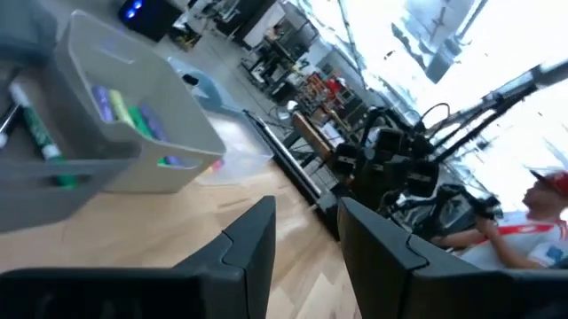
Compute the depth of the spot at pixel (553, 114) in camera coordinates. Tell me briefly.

It's about 10.6 ft away.

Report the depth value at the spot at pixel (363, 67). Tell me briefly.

Roughly 13.4 ft.

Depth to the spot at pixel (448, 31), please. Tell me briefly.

The spot at pixel (448, 31) sits about 11.2 ft away.

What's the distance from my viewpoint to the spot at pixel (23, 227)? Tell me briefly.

Estimated at 0.7 ft.

